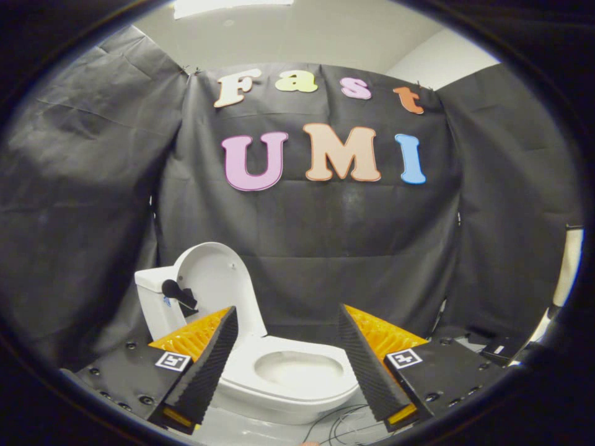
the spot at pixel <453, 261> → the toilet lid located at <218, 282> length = 117.1 centimeters.
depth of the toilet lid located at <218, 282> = 56.4 centimeters.
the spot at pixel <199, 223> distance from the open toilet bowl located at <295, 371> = 77.4 centimeters.
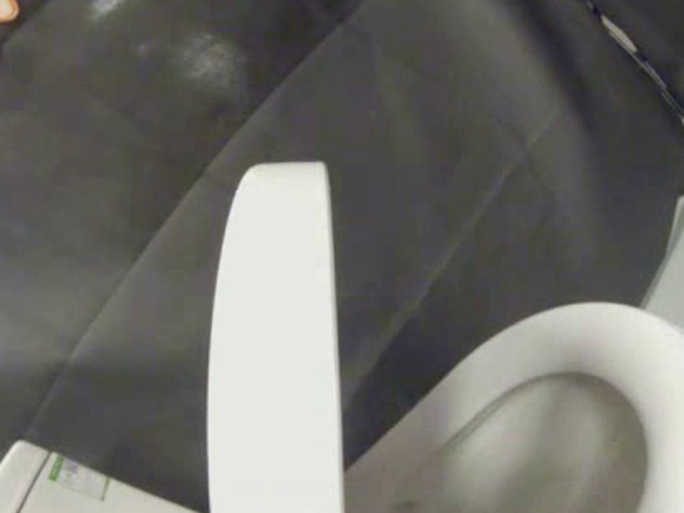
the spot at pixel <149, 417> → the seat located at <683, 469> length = 62.0 centimeters.
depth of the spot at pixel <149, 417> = 65.0 centimeters.
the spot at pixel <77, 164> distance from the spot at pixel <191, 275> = 22.4 centimeters.
